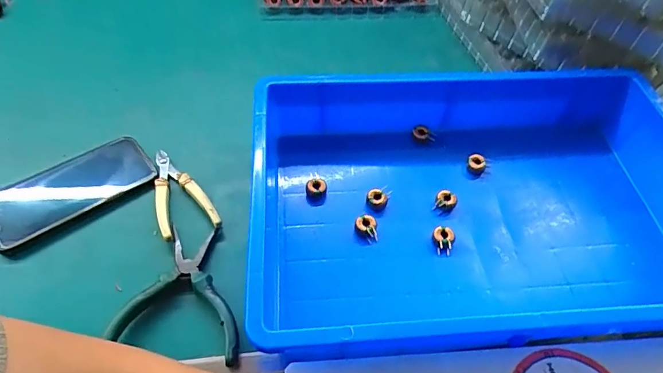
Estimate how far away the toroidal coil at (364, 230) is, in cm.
46.0
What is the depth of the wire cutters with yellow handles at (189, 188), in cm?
48.0
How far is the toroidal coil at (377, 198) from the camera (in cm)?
48.1
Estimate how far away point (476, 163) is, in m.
0.508
